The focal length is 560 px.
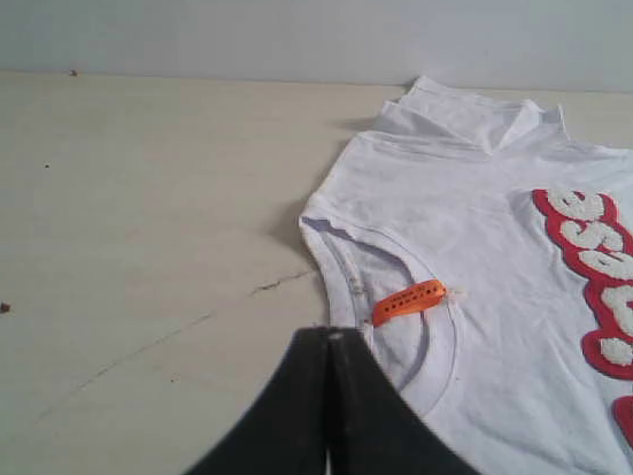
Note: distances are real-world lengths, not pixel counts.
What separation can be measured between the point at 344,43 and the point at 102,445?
48.9 cm

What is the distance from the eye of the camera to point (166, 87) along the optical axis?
24.68 inches

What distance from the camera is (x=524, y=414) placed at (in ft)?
1.02

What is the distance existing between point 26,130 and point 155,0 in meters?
0.19

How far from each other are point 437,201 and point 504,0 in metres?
0.28

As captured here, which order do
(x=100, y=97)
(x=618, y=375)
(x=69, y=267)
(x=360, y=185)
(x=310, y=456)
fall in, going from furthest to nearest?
(x=100, y=97) > (x=360, y=185) > (x=69, y=267) > (x=618, y=375) > (x=310, y=456)

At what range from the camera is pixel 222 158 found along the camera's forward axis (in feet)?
1.68

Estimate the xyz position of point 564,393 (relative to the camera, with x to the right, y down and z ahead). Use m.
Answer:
(0.140, 0.088, 0.322)

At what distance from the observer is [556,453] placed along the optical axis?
0.29 metres

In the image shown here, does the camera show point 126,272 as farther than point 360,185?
No

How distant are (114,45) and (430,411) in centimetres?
52.1

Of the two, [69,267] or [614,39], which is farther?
[614,39]

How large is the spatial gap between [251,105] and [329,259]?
0.869 ft

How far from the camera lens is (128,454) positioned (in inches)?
11.17

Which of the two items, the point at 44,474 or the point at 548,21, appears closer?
the point at 44,474

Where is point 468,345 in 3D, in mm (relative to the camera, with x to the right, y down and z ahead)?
(92, 66, 346)

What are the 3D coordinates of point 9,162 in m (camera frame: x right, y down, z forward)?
(-0.260, -0.064, 0.487)

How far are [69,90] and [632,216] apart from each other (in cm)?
56.0

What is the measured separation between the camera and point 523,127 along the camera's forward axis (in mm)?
591

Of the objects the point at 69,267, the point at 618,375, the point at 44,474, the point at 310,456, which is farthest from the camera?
the point at 69,267

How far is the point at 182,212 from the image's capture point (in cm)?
44.4

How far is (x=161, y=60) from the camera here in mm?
636

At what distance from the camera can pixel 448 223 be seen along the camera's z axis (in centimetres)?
44.7
